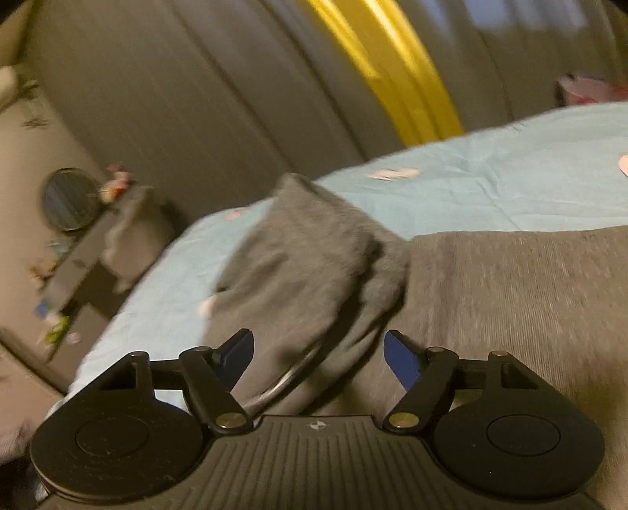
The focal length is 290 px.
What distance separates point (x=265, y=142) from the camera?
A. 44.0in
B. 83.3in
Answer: A. 44.0in
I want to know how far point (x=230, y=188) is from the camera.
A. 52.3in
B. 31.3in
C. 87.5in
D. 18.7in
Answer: A. 52.3in
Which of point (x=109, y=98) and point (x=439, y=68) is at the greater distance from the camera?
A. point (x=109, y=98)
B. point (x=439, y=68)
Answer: A. point (x=109, y=98)
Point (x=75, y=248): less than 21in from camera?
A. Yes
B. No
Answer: B. No
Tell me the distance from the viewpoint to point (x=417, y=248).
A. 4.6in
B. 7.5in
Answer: B. 7.5in
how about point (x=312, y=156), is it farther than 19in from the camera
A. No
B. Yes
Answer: B. Yes
